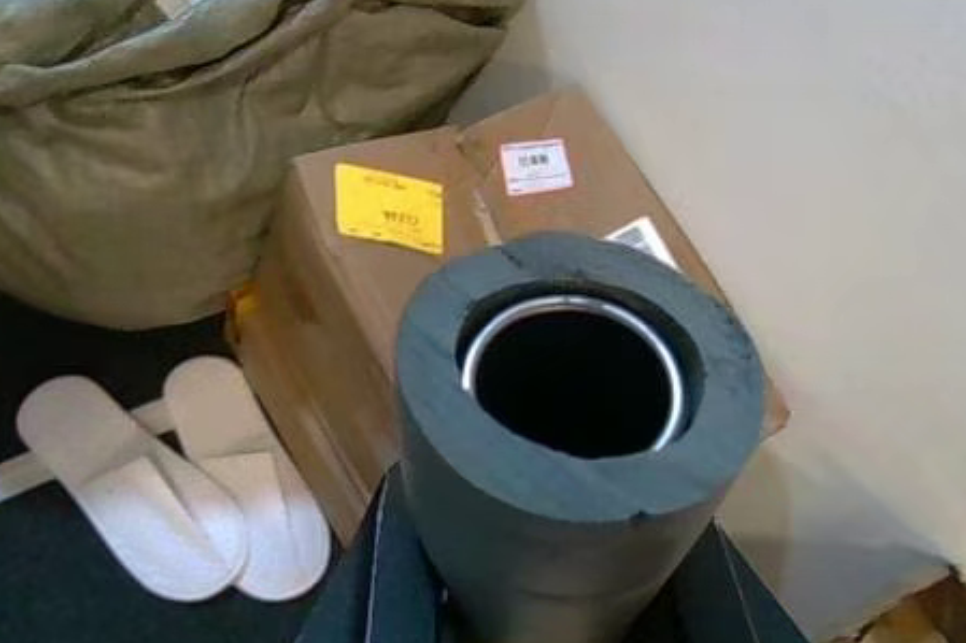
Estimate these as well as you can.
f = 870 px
I'd like to know the width of the dark grey foam grip located at (551, 543).
0.029 m
What's the range from the camera to the dark grey foam grip located at (551, 543)?
0.063 m
